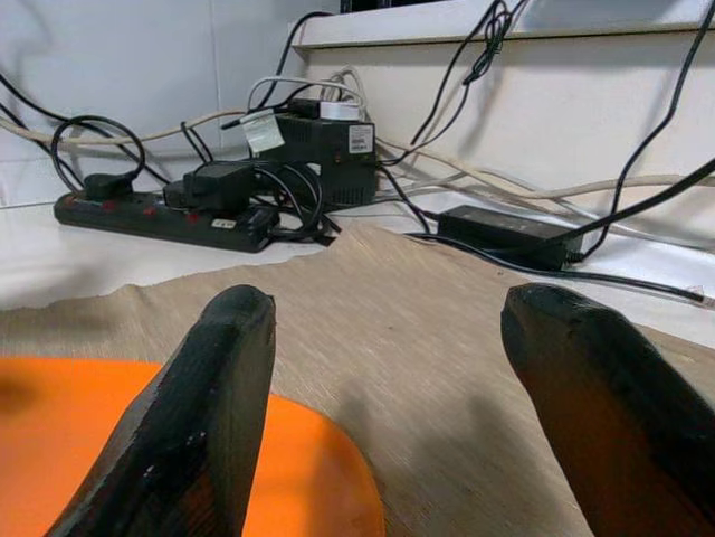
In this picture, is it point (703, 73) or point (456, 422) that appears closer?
point (456, 422)

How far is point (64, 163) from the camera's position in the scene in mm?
589

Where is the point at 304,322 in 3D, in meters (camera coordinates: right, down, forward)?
(-0.037, 0.041, 0.311)

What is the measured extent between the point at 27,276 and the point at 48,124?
28.6 centimetres

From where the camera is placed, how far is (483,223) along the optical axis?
44.9 cm

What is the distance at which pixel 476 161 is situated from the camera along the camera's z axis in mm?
517

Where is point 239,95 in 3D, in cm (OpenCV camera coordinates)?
(-18.2, -25.7, 68.4)

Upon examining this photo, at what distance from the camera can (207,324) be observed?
0.260 ft

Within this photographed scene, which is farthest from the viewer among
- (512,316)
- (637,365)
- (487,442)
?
(487,442)

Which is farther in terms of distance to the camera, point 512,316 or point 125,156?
point 125,156

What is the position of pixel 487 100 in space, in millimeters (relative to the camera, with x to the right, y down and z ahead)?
(143, -179, 490)

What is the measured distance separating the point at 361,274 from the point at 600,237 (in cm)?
21.0

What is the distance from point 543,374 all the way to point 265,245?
40.4 cm

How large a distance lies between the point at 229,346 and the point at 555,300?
0.200 ft

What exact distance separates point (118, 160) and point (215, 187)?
27.9cm

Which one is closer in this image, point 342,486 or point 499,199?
point 342,486

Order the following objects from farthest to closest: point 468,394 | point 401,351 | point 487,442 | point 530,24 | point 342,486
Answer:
point 530,24
point 401,351
point 468,394
point 487,442
point 342,486

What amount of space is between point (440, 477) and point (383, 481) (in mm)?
24

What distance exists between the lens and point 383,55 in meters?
0.604

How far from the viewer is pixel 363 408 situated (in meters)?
0.228

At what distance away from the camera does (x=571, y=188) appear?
413mm

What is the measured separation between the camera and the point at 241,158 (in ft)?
2.319

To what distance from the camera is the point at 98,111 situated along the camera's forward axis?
0.591 m
